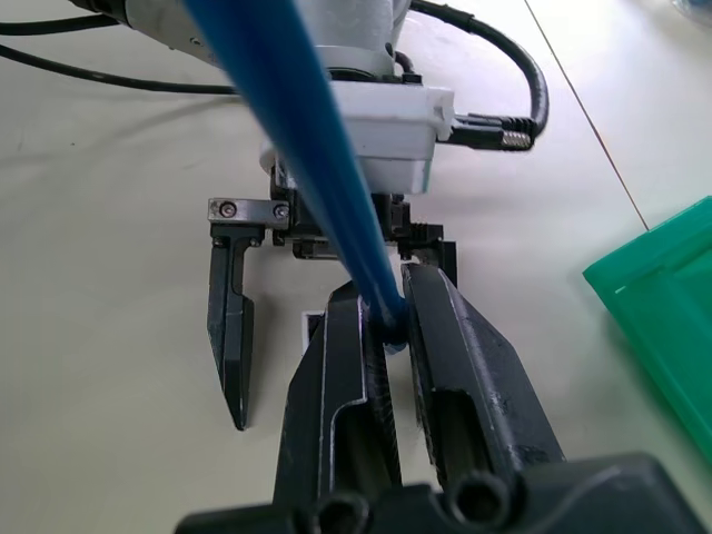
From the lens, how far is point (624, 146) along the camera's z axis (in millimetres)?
301

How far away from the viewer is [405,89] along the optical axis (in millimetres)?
116

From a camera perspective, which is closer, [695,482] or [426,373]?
[426,373]

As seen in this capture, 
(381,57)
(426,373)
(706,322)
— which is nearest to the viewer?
(426,373)

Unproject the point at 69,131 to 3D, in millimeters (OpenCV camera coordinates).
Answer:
(-151, -73, 234)

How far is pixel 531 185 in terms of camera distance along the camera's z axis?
264 millimetres

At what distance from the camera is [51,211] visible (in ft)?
0.708

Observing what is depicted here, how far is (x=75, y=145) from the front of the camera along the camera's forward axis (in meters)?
0.232

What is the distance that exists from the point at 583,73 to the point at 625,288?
209 mm

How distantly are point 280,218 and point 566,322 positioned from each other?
156 millimetres

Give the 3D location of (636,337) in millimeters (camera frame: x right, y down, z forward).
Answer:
(132, 33, 200)

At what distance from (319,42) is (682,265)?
0.205 m

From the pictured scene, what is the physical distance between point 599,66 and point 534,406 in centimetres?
36.8

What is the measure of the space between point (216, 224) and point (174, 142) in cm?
9.6

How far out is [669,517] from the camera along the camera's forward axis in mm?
42

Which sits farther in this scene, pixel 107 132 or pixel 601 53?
pixel 601 53

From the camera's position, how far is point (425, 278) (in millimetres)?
85

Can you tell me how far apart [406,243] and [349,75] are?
74 millimetres

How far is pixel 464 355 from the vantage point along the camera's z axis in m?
0.066

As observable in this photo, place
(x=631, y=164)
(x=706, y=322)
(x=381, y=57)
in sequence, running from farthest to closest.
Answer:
(x=631, y=164), (x=706, y=322), (x=381, y=57)

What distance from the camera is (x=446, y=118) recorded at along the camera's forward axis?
11.7 centimetres

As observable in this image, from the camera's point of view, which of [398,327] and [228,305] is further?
[228,305]

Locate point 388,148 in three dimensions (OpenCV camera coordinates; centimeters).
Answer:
(1.1, -3.3, 12.2)
